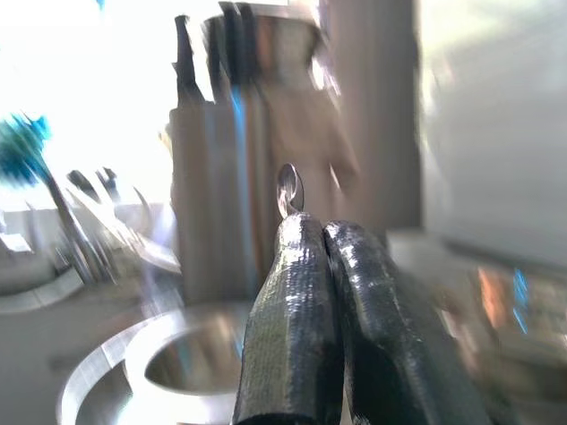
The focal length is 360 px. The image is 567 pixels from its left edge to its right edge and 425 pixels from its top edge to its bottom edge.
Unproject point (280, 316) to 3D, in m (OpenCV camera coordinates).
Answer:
(0.000, 0.017, 0.060)

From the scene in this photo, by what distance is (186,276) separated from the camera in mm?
384

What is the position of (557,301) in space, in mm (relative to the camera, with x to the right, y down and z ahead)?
(209, 68, 269)

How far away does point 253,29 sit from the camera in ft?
1.411

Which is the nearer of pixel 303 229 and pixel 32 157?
pixel 303 229

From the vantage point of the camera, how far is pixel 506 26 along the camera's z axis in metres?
0.391

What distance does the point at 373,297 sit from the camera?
62 millimetres

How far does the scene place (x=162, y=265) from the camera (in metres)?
0.520

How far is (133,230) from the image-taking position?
57.7 centimetres

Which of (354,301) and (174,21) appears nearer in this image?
(354,301)

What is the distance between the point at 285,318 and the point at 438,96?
52.5cm

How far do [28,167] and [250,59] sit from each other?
0.902ft

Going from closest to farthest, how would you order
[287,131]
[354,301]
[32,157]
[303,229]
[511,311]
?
[354,301]
[303,229]
[511,311]
[32,157]
[287,131]

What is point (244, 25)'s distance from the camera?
16.68 inches

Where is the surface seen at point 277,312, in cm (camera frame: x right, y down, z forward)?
(-0.1, 1.7, 6.1)

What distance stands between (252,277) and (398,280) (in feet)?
1.042

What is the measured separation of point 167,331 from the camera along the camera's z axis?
25.3 cm

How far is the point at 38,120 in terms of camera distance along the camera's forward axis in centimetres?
39.9

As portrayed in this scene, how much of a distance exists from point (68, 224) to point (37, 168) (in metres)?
0.068

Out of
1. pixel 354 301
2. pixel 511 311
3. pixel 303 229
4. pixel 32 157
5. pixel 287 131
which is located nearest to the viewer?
pixel 354 301

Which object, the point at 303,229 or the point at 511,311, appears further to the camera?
the point at 511,311

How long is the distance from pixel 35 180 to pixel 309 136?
330mm

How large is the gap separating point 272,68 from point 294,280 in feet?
1.435
